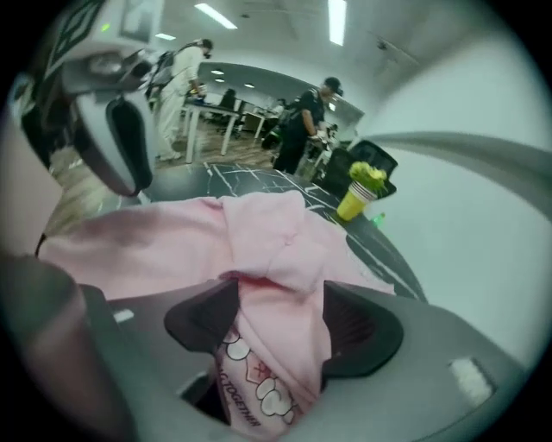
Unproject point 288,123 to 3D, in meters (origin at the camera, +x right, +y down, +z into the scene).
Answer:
(0.101, -1.051, 1.284)

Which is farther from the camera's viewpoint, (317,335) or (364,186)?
(364,186)

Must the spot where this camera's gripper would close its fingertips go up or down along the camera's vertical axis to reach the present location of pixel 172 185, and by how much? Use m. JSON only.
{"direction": "up", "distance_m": 0.108}

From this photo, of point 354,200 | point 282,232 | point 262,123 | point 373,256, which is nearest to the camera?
point 282,232

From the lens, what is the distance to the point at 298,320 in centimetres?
10.3

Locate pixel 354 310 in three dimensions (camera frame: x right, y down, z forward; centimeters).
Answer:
(3.9, 4.8, 5.3)

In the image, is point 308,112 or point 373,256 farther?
point 308,112

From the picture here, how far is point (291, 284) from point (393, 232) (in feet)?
3.708

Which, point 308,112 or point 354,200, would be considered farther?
point 308,112

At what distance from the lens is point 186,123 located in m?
1.949

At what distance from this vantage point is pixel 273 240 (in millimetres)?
168

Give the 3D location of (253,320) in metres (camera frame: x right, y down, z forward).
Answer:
(-0.024, 0.093, 0.098)

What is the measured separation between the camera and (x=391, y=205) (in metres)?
0.990

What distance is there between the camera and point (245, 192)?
0.253 m

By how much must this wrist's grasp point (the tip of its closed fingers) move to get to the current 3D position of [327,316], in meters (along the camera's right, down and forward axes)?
(0.041, 0.018, -0.029)

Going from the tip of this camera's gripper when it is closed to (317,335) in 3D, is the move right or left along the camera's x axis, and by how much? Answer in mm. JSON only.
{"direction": "right", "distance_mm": 42}

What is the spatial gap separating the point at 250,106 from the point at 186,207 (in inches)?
194.41

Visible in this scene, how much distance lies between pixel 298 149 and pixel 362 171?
53.62 inches

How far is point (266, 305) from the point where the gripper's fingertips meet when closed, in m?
0.036

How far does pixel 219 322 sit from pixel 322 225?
0.706ft

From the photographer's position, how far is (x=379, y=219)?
64.5 cm

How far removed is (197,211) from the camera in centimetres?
16.0

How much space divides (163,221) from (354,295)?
18.8cm

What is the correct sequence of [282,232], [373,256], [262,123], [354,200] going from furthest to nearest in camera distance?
[262,123]
[354,200]
[373,256]
[282,232]

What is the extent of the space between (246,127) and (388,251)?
494.6cm

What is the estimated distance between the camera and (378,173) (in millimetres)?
276

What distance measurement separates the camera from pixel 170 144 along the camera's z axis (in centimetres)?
124.7
